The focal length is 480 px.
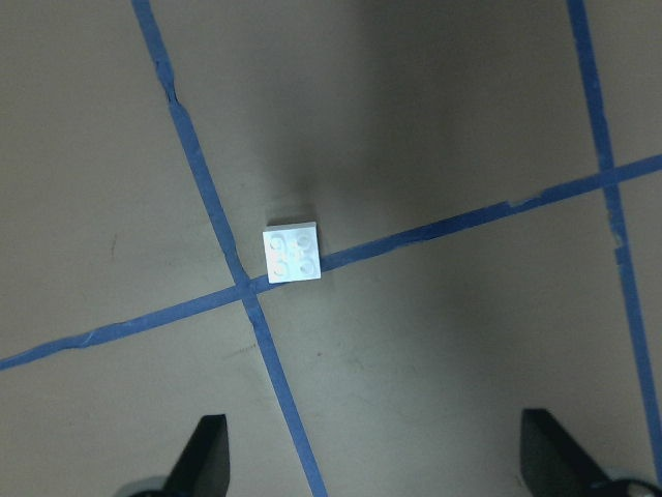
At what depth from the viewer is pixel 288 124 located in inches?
11.32

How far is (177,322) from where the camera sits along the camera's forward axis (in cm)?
31.4

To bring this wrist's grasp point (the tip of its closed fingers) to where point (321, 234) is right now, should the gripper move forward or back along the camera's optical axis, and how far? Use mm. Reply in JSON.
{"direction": "forward", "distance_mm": 143}

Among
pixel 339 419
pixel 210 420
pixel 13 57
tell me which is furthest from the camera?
pixel 339 419

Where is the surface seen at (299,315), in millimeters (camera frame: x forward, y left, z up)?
(315, 23, -43)

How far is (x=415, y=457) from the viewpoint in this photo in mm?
340

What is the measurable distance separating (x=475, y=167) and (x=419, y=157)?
3.5cm

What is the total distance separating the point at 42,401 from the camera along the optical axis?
0.324m

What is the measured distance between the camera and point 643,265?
31.2cm

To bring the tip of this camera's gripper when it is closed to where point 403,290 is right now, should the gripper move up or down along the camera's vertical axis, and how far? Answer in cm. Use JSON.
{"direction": "up", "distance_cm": 3.1}

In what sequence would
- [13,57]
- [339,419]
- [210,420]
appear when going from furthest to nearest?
[339,419] > [13,57] > [210,420]

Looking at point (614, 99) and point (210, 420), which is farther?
point (614, 99)

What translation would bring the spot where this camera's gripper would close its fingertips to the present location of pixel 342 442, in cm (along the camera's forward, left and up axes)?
(17.6, 0.6, -7.7)

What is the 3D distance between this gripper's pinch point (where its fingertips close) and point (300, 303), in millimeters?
159

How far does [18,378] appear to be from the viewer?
320 mm

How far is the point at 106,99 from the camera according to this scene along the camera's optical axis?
28.2 cm

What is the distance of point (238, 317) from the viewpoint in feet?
1.032

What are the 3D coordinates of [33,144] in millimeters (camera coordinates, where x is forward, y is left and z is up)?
(286, 180, 64)

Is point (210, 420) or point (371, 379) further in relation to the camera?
point (371, 379)

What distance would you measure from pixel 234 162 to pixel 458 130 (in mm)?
137

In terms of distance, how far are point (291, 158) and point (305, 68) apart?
2.07 inches

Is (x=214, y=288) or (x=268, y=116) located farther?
(x=214, y=288)

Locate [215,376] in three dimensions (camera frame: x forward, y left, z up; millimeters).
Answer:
(323, 80, -85)

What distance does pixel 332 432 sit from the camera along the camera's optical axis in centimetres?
33.5

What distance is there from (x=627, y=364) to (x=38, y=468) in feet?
1.364

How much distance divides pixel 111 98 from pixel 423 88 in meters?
0.184

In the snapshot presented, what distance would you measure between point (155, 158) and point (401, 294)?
175mm
